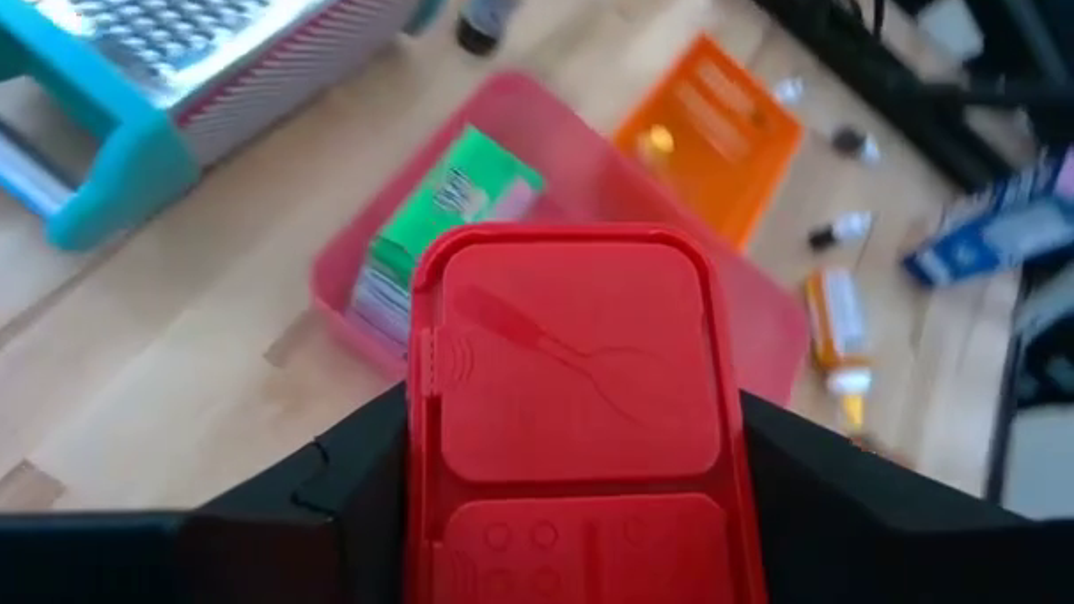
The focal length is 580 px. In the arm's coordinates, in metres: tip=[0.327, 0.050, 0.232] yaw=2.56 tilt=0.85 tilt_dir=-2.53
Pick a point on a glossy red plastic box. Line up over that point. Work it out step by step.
Glossy red plastic box: at (564, 415)
Going straight down, the gripper lands at: (564, 394)
Gap right in the picture ≈ -0.015 m
Gap up in the picture ≈ -0.011 m
Picture right, in the arm's axes = (cos(yaw), sin(yaw)) = (cos(2.56), sin(2.56)) = (-0.836, 0.549)
Picture up, in the arm's axes = (-sin(yaw), cos(yaw)) = (-0.549, -0.836)
Move = gap right × picture right + gap up × picture up = -0.015 × (-0.836, 0.549) + (-0.011) × (-0.549, -0.836) = (0.019, 0.001) m
Goal = tip + move = (0.327, 0.050) + (0.019, 0.001) = (0.346, 0.051) m
Distance to move = √(0.019² + 0.001²) = 0.019 m
Lined up to begin with (within 0.02 m)? 0.019 < 0.02, so yes
